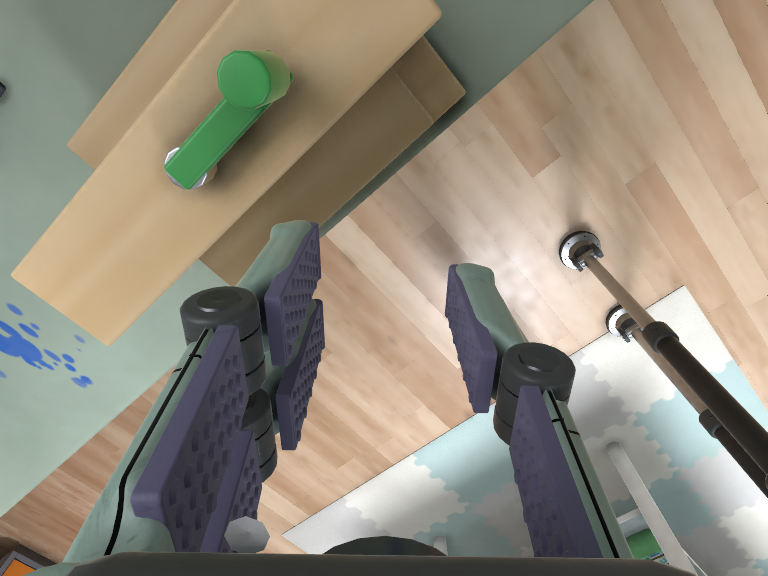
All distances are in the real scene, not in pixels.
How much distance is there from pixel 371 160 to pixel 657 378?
1361 millimetres

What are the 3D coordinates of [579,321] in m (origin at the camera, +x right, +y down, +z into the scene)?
(0.520, 0.089, 1.235)

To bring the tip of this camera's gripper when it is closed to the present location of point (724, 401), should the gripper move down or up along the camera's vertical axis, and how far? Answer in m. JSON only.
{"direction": "down", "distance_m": 0.146}

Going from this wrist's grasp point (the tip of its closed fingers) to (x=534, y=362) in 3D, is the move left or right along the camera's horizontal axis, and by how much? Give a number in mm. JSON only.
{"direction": "right", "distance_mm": 31}

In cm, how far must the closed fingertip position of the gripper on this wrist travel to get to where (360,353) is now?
117.1

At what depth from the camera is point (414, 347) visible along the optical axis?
4.192 ft

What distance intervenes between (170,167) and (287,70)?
55 millimetres

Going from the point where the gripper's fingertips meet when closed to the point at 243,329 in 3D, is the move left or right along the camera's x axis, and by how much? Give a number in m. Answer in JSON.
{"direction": "left", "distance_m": 0.027}

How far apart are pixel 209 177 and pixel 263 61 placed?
0.060m

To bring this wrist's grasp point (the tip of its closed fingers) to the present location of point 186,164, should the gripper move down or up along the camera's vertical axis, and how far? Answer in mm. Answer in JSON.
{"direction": "up", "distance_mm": 52}

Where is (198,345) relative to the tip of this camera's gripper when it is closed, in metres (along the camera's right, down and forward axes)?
(-0.032, 0.002, -0.052)

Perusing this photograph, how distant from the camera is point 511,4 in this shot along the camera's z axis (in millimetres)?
280

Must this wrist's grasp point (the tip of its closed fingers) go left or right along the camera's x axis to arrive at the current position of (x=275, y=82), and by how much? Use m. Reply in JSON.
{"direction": "left", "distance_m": 0.031}

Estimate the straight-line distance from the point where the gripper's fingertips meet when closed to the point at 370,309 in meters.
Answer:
1.094

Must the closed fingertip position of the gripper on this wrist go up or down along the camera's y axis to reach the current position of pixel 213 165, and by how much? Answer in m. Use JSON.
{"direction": "up", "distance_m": 0.052}

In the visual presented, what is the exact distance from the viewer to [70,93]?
30.6 centimetres

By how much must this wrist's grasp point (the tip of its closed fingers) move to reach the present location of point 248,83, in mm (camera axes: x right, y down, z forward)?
(-37, -64, -7)

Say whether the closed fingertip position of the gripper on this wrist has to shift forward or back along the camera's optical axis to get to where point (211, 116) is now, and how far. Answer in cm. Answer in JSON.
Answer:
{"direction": "forward", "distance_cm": 2.4}

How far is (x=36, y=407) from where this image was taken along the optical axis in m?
0.427

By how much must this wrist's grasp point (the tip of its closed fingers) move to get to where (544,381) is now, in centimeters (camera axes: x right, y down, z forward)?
(3.2, 1.0, -4.0)
